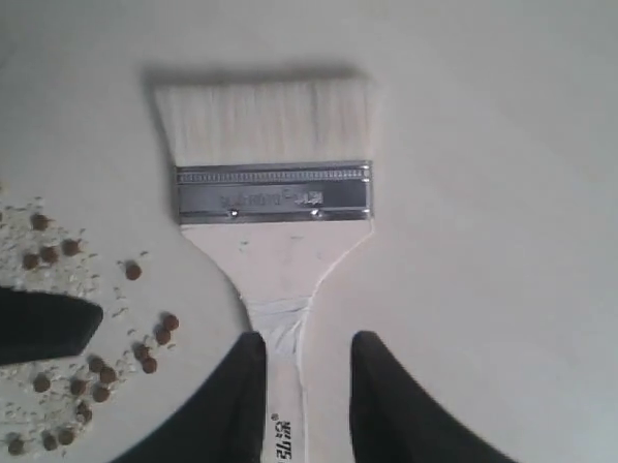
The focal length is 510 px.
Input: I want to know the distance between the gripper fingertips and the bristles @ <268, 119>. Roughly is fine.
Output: It's 16 centimetres.
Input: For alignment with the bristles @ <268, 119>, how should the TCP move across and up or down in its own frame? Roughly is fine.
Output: It's 2 centimetres left and 3 centimetres up.
